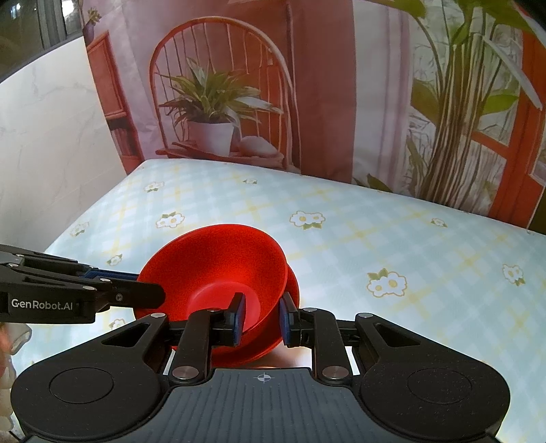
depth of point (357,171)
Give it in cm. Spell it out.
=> forty-five centimetres
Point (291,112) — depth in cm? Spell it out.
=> forty-four centimetres
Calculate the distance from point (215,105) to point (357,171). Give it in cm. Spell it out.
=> thirty-three centimetres
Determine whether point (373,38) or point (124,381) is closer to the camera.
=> point (124,381)
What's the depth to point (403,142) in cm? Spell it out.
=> thirty-six centimetres
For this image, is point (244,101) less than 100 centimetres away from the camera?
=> yep
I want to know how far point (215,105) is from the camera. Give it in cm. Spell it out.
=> fifty centimetres
